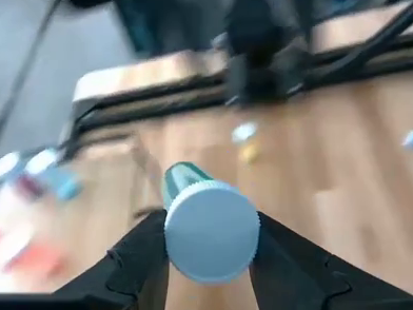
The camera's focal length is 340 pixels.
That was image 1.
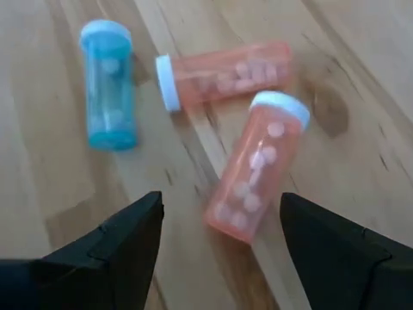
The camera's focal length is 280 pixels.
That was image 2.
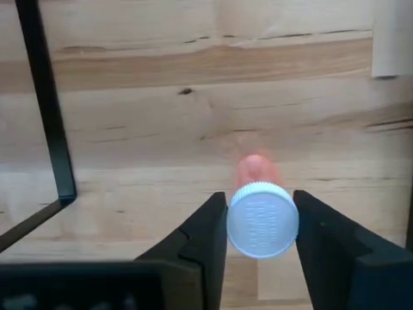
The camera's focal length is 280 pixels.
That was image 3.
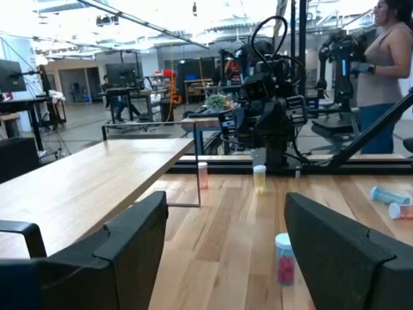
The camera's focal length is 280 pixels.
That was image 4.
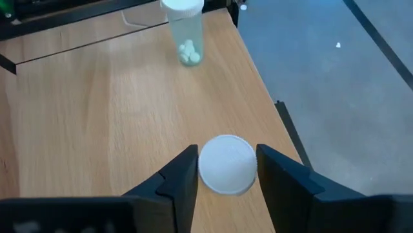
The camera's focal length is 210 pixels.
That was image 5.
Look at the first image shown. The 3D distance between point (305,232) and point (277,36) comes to 12 inches.
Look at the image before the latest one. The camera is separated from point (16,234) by 9 inches.
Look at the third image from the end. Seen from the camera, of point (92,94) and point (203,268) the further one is point (92,94).
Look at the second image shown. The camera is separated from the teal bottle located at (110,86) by 5 inches.
